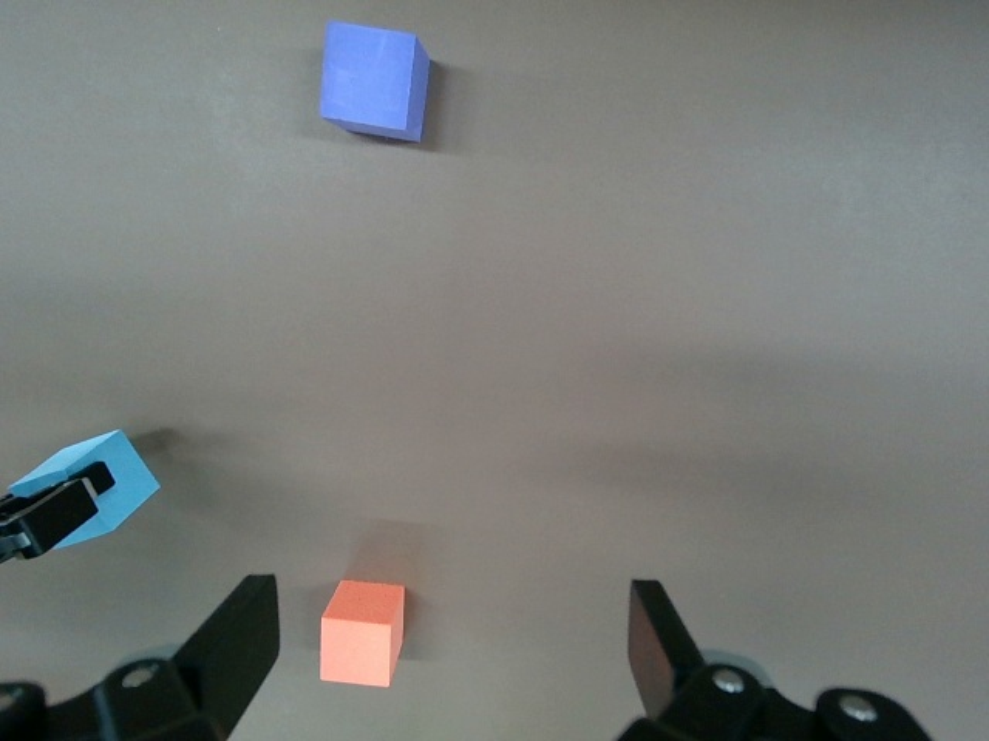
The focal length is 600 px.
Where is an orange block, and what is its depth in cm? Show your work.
Position in the image: (365, 633)
Endpoints: (321, 629), (404, 637)
Size in pixels = √((404 - 321)² + (637 - 629)²) = 83 px
Actual size ≈ 7.5 cm
Distance = focal length · actual size / size in pixels = 600 · 7.5 / 83 = 54.2 cm
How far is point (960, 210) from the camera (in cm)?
45.5
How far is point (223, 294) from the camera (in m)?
0.488
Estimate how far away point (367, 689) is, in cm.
58.3
